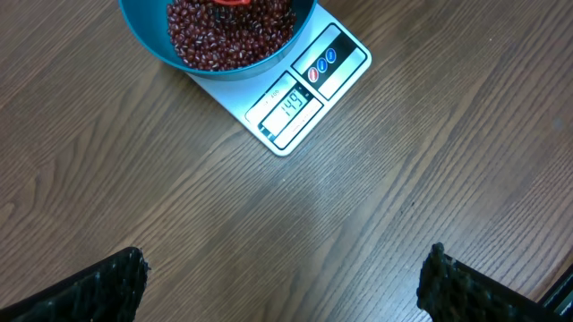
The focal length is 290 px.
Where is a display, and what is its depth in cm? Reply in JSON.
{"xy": [295, 101], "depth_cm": 31.2}
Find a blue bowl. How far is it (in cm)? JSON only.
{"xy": [152, 32], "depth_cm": 26.0}
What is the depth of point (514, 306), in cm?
6.0
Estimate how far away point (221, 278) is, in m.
0.32
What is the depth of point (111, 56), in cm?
33.8
